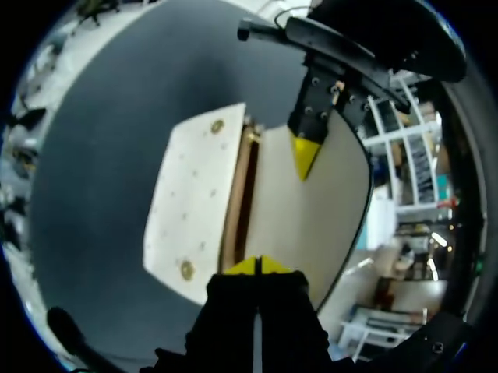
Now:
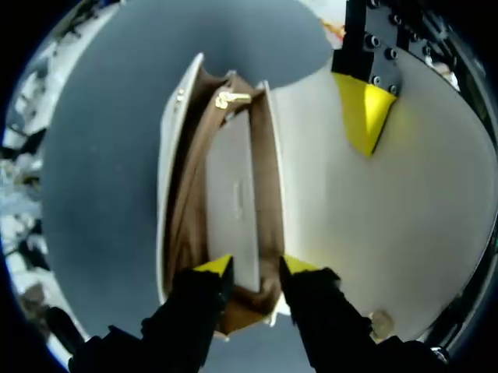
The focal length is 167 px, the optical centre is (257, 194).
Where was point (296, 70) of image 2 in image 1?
[274, 108]
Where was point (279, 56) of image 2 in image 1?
[261, 93]
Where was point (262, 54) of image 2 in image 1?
[247, 90]
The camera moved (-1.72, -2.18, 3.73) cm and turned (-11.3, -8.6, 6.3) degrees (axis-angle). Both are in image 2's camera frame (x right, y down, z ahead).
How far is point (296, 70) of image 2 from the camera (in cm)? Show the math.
Match in image 1: (274, 108)
Lens distortion: too large to triangulate
Estimated depth: about 28.0 cm
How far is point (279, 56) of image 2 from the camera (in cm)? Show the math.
Match in image 1: (261, 93)
Lens distortion: too large to triangulate
Estimated depth: about 26.1 cm
